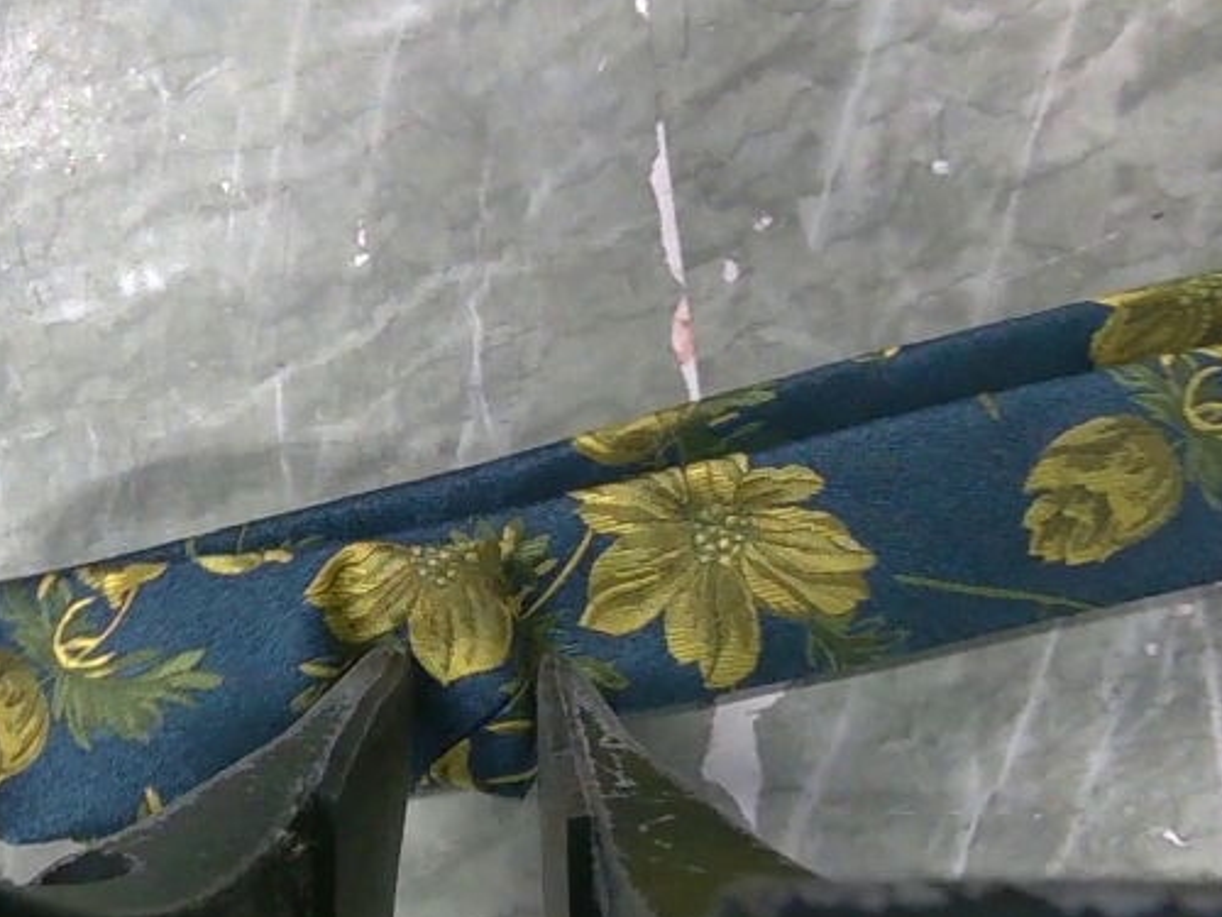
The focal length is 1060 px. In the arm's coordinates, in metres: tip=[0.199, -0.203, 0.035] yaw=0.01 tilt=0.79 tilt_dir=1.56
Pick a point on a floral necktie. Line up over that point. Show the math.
Floral necktie: at (1003, 478)
Going straight down, the gripper lands at: (472, 670)
Offset right in the picture ≈ 0.078 m
Offset up in the picture ≈ 0.027 m
Picture right, in the arm's axes = (cos(yaw), sin(yaw)) = (cos(0.01), sin(0.01)) = (1.000, 0.010)
Picture up, in the arm's axes = (-sin(yaw), cos(yaw)) = (-0.010, 1.000)
Move = offset right * picture right + offset up * picture up = 0.078 * (1.000, 0.010) + 0.027 * (-0.010, 1.000) = (0.078, 0.028) m
Goal = tip + move = (0.199, -0.203) + (0.078, 0.028) = (0.277, -0.175) m
Distance to move = sqrt(0.078^2 + 0.028^2) = 0.083 m
Lined up before moving (within 0.02 m)? 0.083 >= 0.02, so no
